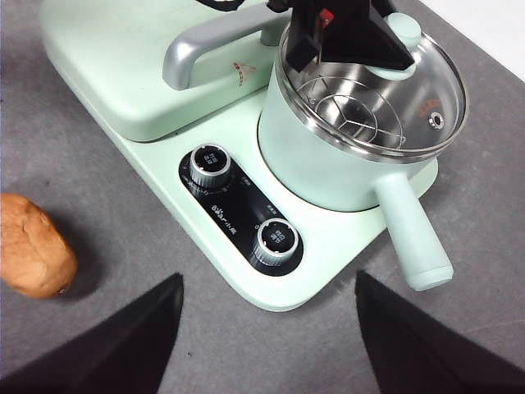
Q: How far does the knob at x=210, y=162 lie from the point of view of this shot? [millimeters]
A: 304
Q: Need depth of the potato at x=38, y=263 from the camera. [millimeters]
A: 267
Q: How far forward until the jaws are level with the chrome handle at x=201, y=38? [millimeters]
A: 219
Q: For alignment with the knob at x=210, y=162, what lateral step should the arm take? [millimeters] Use signs: + is right.
A: -49
